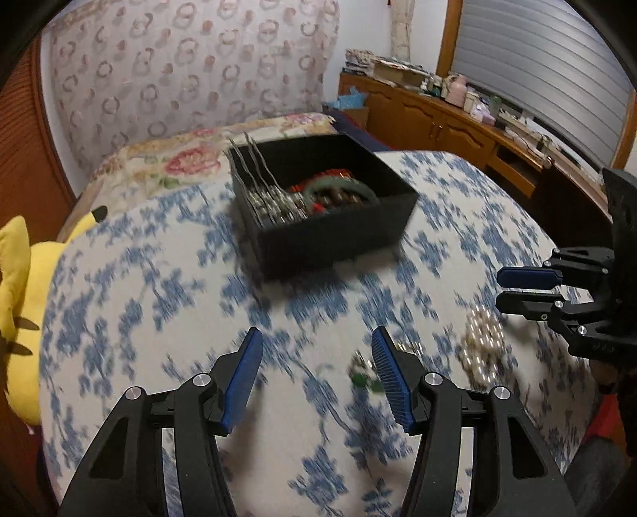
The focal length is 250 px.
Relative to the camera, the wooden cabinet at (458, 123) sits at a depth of 1.05 m.
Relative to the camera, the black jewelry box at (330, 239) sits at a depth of 0.17 m.
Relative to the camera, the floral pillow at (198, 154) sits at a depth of 0.90 m.
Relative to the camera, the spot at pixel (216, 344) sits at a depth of 0.15 m.
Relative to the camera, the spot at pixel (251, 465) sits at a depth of 0.10 m.
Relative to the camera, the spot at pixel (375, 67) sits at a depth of 1.35 m.
